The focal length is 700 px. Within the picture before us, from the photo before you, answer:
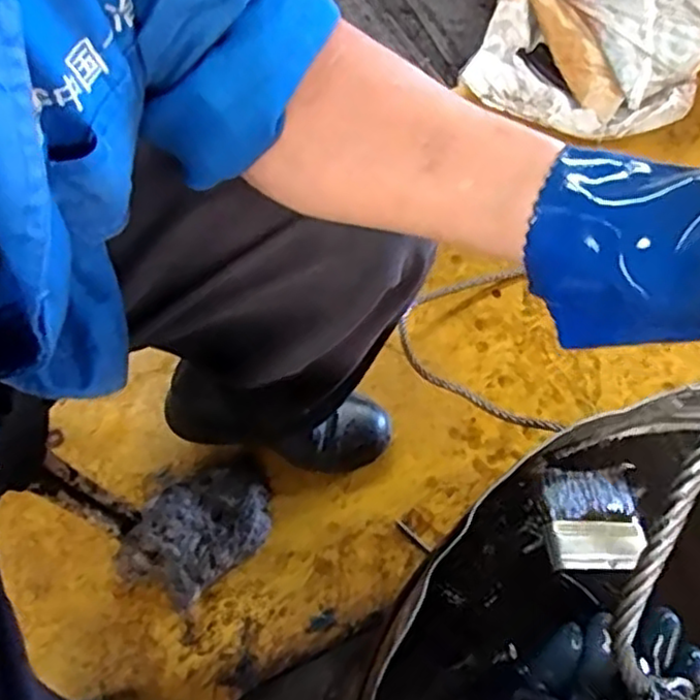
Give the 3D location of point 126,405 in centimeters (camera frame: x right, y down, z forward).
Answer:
(-29.4, 7.2, 92.9)

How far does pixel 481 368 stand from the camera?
958 mm

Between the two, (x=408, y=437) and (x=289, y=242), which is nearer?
(x=289, y=242)

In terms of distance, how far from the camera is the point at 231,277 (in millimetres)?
444

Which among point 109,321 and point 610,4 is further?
point 610,4

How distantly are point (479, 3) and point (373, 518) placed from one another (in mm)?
948

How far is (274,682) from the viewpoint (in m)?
0.79

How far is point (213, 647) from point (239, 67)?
682 mm

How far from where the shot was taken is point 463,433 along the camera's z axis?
91.3cm

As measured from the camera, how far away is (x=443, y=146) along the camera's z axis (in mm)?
341

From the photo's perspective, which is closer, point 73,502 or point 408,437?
point 73,502

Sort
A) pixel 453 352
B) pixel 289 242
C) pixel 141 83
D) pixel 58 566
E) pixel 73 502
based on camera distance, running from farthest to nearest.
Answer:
1. pixel 453 352
2. pixel 58 566
3. pixel 73 502
4. pixel 289 242
5. pixel 141 83

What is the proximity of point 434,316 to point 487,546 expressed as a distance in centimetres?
51.4

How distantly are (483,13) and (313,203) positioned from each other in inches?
40.92

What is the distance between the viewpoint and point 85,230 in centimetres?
32.4

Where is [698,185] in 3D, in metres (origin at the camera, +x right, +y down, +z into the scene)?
(0.163, -0.077, 0.319)

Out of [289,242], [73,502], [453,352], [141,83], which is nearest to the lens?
[141,83]

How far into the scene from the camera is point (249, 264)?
1.446 ft

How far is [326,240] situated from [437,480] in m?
0.52

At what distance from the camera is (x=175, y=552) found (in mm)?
804

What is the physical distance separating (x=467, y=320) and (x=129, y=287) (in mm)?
612

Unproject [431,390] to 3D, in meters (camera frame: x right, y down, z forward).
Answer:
(0.109, 0.054, 0.939)

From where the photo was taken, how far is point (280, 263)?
439 millimetres
